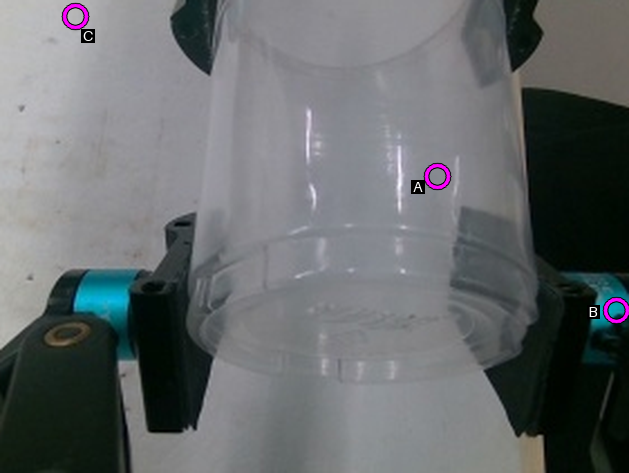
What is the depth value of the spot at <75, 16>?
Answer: 20.3 cm.
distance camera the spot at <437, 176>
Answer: 7.7 cm.
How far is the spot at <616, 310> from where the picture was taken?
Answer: 8.3 cm.
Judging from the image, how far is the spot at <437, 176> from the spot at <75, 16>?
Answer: 19.4 cm.
